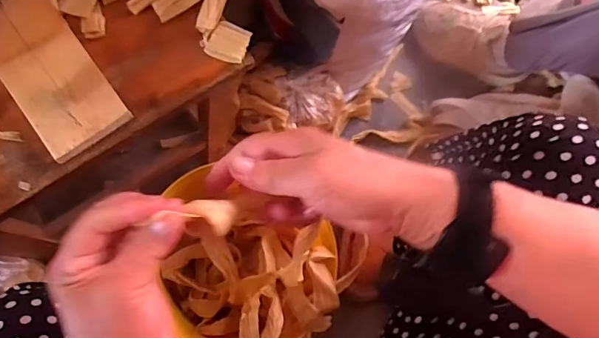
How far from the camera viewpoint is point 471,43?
89.6cm

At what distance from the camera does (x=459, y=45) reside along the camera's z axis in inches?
35.78

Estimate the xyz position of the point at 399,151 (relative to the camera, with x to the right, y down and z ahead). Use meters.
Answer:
(0.196, -0.033, 0.948)

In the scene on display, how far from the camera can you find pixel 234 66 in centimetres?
42.6

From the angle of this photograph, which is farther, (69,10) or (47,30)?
(69,10)

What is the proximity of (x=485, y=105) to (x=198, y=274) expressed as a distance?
1.877 feet

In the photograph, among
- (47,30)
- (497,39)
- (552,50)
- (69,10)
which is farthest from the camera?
(497,39)

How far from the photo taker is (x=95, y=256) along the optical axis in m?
0.25

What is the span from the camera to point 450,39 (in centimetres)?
91.2

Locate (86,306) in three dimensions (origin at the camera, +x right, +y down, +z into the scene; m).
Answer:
(-0.117, 0.076, 0.233)

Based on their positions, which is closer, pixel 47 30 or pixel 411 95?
pixel 47 30

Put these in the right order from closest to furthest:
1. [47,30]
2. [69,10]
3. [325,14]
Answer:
[47,30]
[69,10]
[325,14]

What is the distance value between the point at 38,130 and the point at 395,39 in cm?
66.7

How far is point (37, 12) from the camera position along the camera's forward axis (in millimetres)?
354

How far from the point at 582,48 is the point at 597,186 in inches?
16.39

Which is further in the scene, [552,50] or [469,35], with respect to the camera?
[469,35]

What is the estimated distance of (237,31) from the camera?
432 mm

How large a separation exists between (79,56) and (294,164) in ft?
0.85

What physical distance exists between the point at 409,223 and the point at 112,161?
0.65 metres

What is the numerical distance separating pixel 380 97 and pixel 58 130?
67.1cm

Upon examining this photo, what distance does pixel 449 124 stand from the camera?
2.919 ft

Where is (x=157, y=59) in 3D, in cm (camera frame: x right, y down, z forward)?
(-13.6, -10.4, 42.3)

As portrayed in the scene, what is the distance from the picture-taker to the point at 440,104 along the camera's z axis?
892mm
